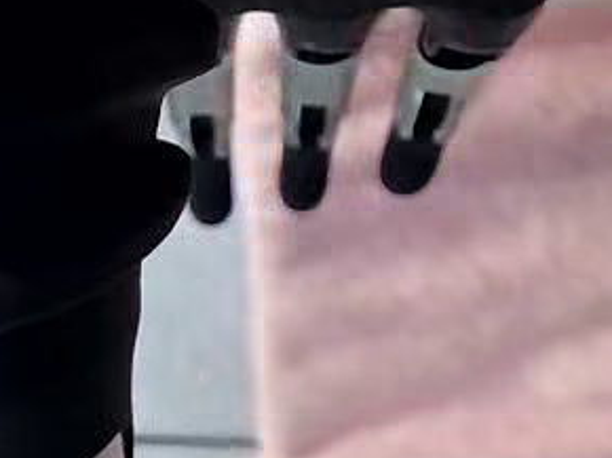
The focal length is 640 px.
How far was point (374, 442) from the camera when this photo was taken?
290 mm

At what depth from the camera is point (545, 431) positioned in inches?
10.72

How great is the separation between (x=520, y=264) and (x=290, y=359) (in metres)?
0.110

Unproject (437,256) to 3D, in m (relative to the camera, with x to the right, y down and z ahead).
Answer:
(0.058, 0.013, 0.291)

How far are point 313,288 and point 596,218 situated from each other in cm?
12.7

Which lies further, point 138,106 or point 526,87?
point 526,87

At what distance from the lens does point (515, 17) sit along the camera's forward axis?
97mm

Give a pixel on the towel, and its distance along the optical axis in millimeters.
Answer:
(602, 351), 266 millimeters

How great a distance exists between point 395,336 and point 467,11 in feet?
0.677

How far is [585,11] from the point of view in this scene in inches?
10.81

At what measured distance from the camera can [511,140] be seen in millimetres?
293

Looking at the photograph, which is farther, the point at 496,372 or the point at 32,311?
the point at 496,372

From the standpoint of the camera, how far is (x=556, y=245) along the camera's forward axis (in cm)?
29.0

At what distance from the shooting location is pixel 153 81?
0.056m

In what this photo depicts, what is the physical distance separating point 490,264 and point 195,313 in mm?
158

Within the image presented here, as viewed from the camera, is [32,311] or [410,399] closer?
[32,311]

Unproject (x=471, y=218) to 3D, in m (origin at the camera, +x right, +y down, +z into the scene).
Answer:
(0.073, -0.004, 0.295)

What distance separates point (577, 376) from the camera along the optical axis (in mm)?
265
